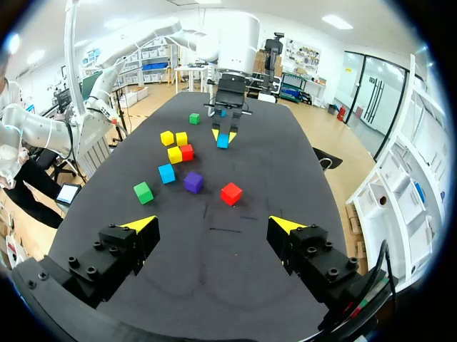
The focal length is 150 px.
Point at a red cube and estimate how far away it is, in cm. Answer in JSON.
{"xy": [230, 193], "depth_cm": 29.1}
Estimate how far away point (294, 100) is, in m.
3.398
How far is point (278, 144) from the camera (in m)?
0.472
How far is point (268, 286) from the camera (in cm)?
17.8
